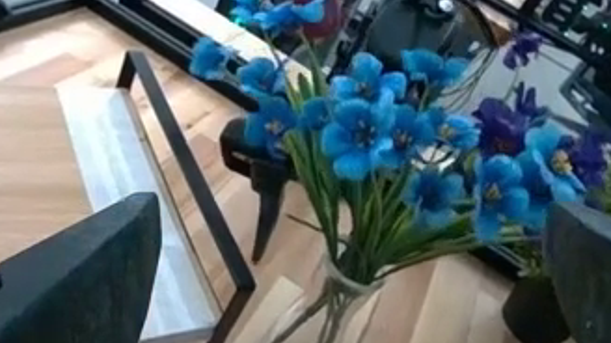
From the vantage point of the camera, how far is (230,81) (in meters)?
0.748

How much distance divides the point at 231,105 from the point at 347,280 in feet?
1.276

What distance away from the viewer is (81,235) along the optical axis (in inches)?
3.46

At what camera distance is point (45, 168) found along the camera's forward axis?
34.2 centimetres

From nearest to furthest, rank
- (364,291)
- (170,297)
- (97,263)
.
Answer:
(97,263) → (170,297) → (364,291)

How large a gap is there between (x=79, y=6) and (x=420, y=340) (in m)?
0.565

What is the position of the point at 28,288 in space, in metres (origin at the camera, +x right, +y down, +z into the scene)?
(-0.032, 0.013, 0.071)

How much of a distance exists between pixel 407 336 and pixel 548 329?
6.30 inches

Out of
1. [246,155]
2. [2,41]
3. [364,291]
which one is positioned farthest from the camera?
[2,41]

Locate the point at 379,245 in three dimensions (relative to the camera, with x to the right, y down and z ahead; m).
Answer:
(0.047, 0.046, 0.391)

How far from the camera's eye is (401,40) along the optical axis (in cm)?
46.3

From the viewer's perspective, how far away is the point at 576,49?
68.43 inches

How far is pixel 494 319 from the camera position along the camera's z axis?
649mm

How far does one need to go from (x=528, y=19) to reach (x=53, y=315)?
6.164ft

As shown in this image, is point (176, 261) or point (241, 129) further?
point (241, 129)

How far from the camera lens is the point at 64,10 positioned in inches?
28.70

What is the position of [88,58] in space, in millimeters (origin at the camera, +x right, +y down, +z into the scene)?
(-248, -130, 682)

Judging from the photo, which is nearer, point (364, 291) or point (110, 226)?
point (110, 226)

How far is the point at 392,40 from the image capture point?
1.519 feet

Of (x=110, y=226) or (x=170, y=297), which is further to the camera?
(x=170, y=297)

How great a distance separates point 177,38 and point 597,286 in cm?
74.0

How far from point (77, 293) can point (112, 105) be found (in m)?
0.349

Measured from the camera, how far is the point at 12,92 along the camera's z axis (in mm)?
375
